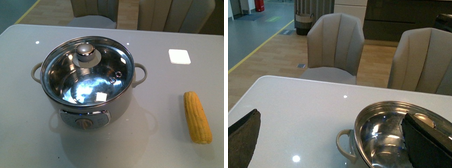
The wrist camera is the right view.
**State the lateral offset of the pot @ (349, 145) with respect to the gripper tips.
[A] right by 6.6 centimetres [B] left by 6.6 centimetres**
A

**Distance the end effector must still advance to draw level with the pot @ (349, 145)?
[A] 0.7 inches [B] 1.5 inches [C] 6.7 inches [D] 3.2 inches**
C

